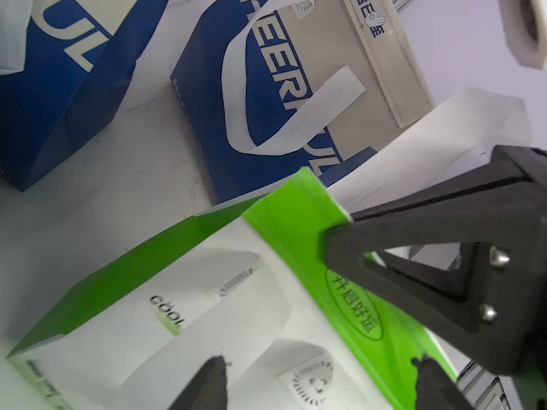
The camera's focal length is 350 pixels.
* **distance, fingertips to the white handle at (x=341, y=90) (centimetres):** 22
